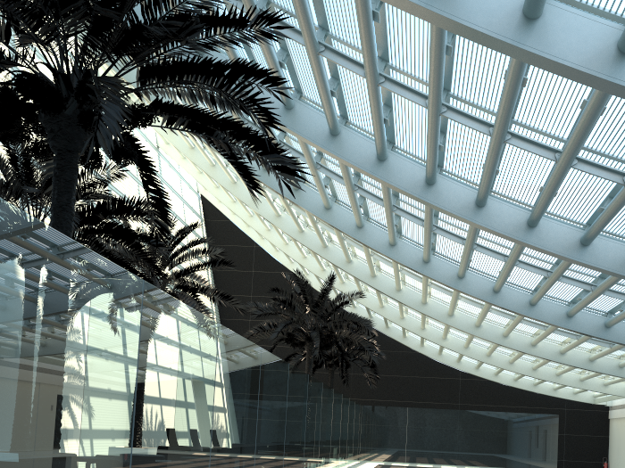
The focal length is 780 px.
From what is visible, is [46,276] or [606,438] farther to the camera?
[606,438]

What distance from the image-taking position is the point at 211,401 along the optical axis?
32.8 ft

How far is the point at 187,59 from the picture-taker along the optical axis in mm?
8546

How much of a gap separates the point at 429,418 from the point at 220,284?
12.5 metres

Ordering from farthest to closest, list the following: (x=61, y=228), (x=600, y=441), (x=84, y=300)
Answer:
(x=600, y=441) → (x=61, y=228) → (x=84, y=300)

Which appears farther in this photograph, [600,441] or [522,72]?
[600,441]

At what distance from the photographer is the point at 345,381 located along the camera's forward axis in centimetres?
3644

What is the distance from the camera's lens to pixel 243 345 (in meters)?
11.8

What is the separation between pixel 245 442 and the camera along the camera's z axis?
470 inches

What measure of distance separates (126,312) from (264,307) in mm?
19127

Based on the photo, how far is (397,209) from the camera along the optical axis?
17.1 m

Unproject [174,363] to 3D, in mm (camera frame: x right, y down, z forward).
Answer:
(-1516, 1412, 8550)

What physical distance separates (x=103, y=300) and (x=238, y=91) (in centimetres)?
270

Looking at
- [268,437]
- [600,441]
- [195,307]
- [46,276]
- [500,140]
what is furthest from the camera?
[600,441]

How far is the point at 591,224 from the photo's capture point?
1330 cm

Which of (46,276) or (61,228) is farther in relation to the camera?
(61,228)

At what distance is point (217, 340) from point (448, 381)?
28429 mm

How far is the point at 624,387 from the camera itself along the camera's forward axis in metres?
29.7

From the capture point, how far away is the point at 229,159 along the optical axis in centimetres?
996

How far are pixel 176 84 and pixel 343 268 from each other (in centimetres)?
1769

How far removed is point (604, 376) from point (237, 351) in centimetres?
2284

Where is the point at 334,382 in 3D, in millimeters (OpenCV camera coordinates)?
(1035, 7259, 37764)

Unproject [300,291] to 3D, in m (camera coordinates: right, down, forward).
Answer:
(-0.43, 2.04, 27.70)
